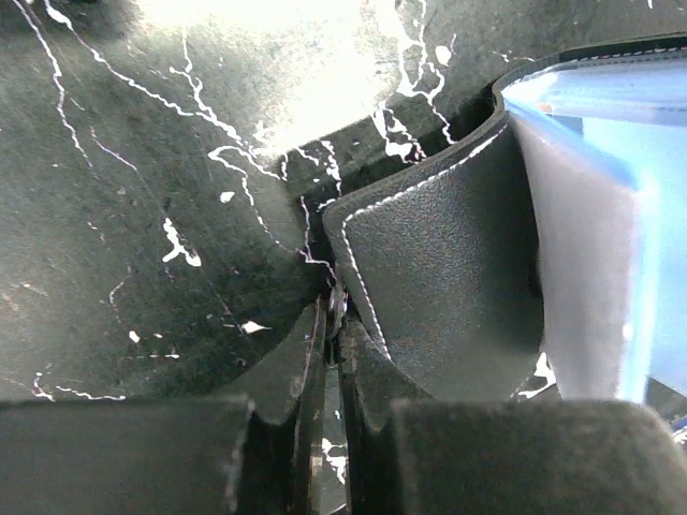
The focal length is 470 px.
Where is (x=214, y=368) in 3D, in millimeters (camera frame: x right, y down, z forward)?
(-41, 36, 148)

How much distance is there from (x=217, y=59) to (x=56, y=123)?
41mm

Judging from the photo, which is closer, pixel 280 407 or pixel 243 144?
pixel 280 407

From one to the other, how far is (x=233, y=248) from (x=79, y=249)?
40 mm

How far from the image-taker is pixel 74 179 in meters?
0.115

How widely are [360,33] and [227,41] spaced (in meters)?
0.035

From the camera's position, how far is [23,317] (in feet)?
0.407

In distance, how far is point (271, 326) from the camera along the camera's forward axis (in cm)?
14.8

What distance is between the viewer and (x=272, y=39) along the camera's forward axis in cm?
11.6

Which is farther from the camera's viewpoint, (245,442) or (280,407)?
(280,407)

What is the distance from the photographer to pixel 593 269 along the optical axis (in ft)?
0.320

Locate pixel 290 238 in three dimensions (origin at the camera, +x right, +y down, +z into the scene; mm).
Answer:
(-16, -6, 138)

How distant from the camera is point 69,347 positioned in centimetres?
13.1

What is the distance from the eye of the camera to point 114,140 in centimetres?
11.4

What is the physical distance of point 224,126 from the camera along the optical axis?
0.121 meters

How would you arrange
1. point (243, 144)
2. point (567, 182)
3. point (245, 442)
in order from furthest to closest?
point (243, 144) → point (567, 182) → point (245, 442)

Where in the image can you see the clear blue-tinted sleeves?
(664,215)
